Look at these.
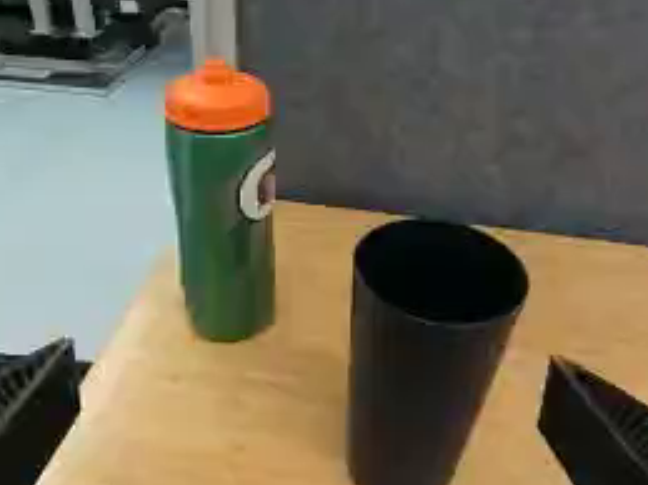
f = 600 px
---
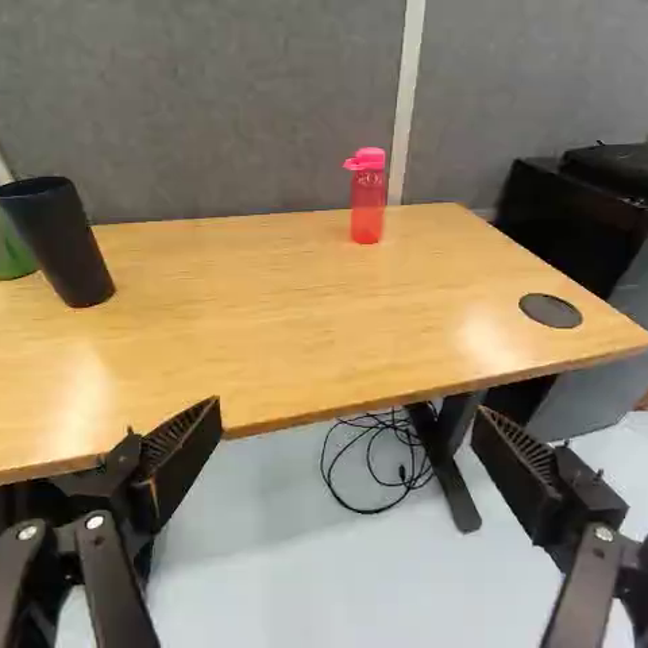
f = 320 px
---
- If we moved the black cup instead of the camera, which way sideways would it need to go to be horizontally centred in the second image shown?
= right
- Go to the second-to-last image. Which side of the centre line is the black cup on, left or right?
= right
